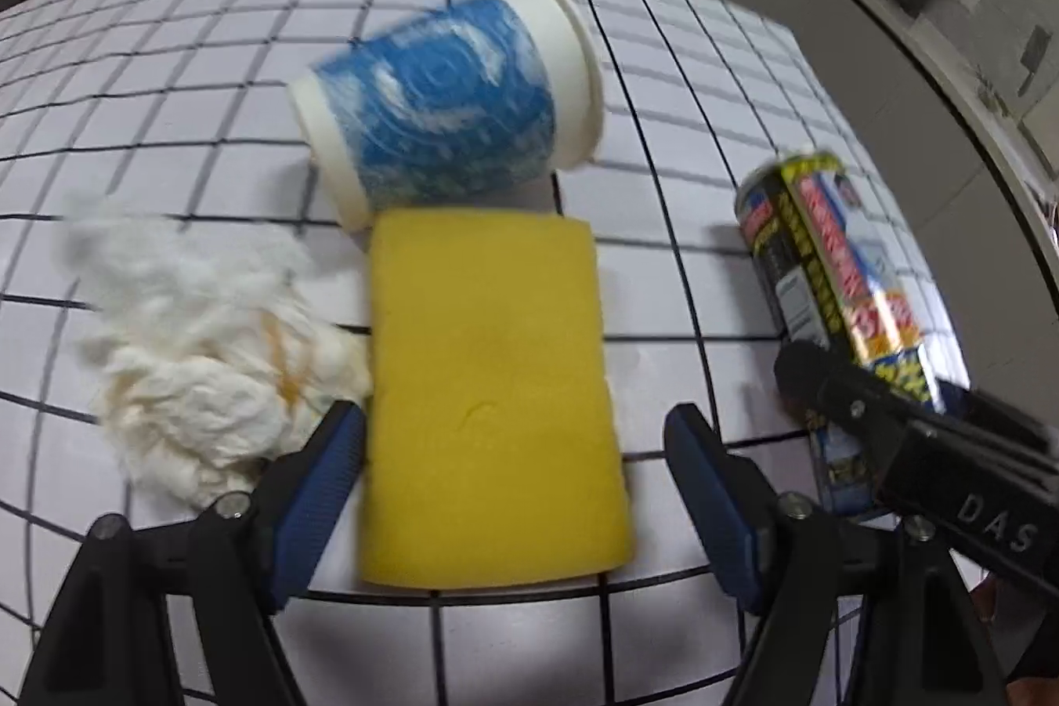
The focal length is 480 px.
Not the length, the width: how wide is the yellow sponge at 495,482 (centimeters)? 6.0 cm
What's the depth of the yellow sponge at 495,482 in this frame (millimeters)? 106 mm
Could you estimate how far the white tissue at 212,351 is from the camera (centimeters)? 9.3 cm
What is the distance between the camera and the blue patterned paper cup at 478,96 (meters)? 0.126 m
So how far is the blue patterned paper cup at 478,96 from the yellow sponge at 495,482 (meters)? 0.101 m
